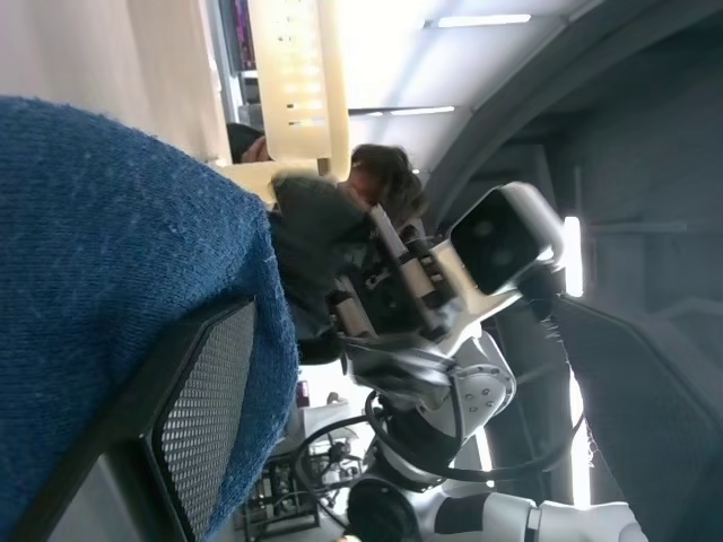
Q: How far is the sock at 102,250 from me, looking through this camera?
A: The camera is 2.7 inches from the sock at 102,250.
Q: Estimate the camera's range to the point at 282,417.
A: It's 4.5 inches away.
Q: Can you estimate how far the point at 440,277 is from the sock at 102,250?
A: Close to 5.5 inches.
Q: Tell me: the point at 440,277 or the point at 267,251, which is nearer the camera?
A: It's the point at 267,251.
